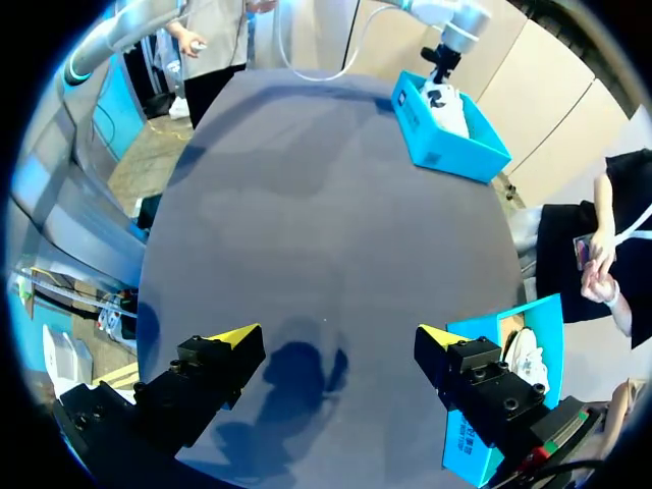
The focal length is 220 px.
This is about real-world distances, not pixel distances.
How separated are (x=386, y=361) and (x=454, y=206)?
0.414m

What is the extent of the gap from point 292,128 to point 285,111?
0.099 meters

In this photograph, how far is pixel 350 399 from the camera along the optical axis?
30.7 centimetres

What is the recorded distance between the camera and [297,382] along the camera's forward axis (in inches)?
12.02

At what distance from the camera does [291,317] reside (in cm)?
34.5

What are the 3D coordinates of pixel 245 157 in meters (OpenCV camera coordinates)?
(-0.231, -0.226, 0.448)

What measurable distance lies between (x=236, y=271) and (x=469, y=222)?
555 millimetres

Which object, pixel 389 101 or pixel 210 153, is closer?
pixel 210 153

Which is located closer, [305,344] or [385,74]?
[305,344]

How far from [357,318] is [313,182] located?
29.4 cm

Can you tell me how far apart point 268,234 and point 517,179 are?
2603 millimetres

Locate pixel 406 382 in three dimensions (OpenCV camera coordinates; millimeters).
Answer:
(124, 245, 330)

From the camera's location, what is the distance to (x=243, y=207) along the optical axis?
40.2cm

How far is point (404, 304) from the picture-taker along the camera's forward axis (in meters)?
0.386

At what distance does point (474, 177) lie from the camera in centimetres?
55.0

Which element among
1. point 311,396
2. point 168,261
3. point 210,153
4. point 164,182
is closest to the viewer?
point 311,396

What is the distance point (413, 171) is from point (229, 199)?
1.481 ft

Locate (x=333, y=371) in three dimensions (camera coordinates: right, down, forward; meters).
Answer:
(-0.011, 0.204, 0.322)

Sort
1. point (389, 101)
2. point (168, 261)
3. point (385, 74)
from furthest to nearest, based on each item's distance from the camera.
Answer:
1. point (385, 74)
2. point (389, 101)
3. point (168, 261)

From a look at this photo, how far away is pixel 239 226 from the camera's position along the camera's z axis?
0.386 meters

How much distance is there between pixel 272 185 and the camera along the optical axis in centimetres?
43.0

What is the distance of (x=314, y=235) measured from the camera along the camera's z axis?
0.405 meters

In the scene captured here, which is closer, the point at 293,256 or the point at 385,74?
the point at 293,256
